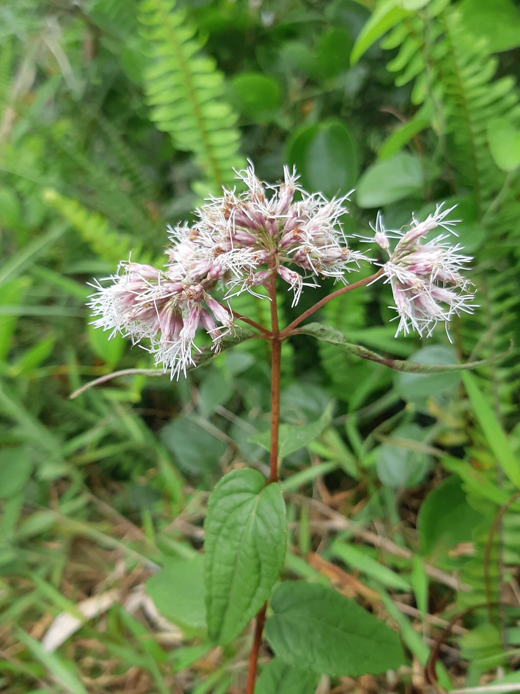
<question>Please give distance of the white flower cluster near column 267, row 251 from the opposite leaf near column 388, row 362.</question>
<answer>1.3 in</answer>
<question>What would you say the width of the flowering plant is?</question>
<answer>3.1 in</answer>
<question>Is the opposite leaf near column 388, row 362 or the white flower cluster near column 267, row 251 the larger object?</question>
<answer>the white flower cluster</answer>
<question>Looking at the broad rounded leaf near column 242, row 550, how wide is it?</question>
<answer>0.6 in</answer>
<question>Let me know the depth of the white flower cluster near column 267, row 251.</question>
<answer>4.2 in</answer>
